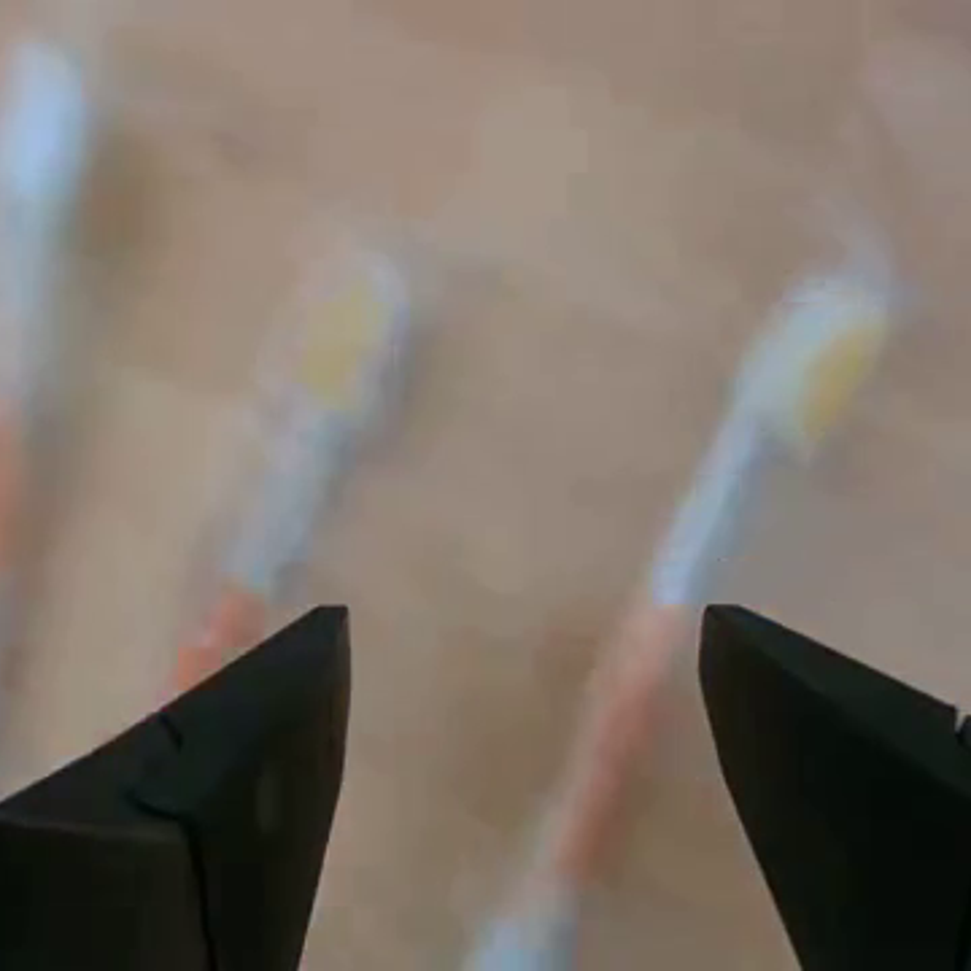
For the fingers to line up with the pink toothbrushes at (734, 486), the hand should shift 4.4 cm right.
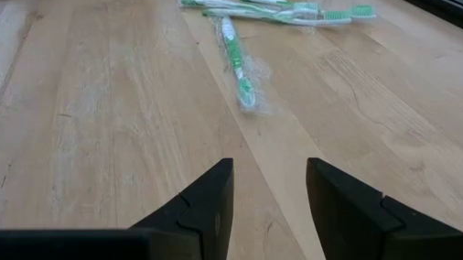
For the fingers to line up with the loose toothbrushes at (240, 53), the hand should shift 1.2 cm left.
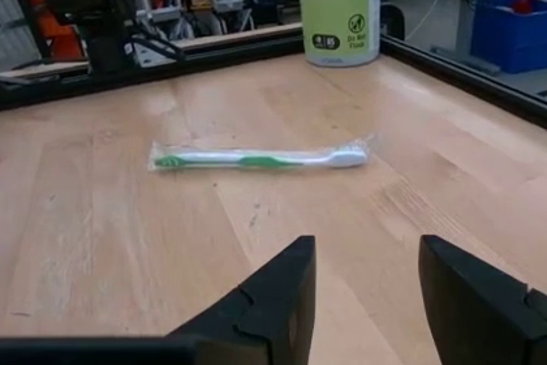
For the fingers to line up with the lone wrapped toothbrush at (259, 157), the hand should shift 6.9 cm left.
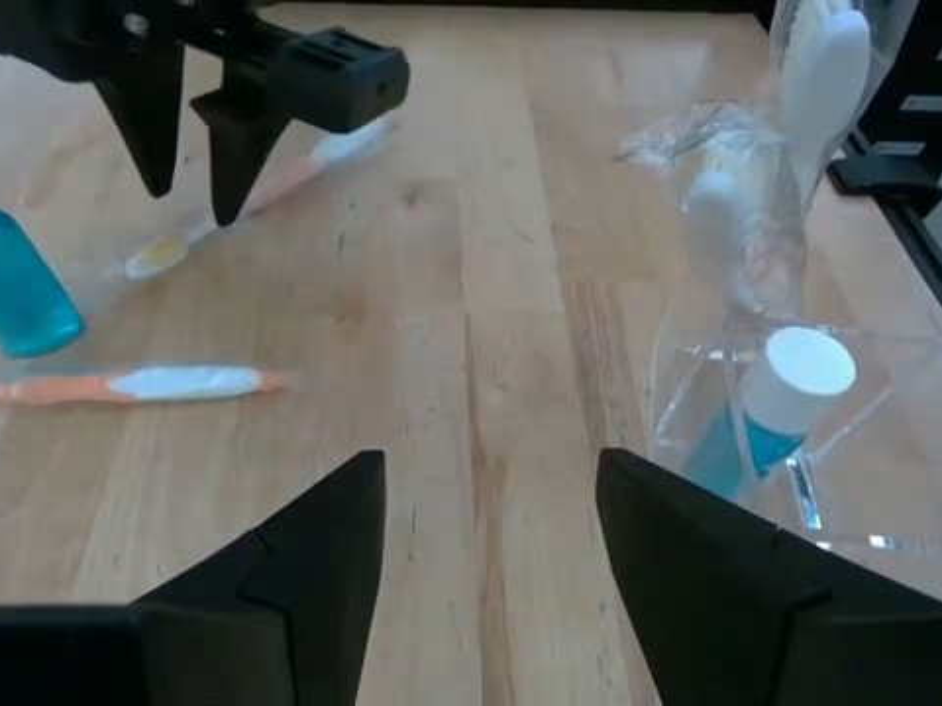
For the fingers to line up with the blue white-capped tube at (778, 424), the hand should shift 8.4 cm right.
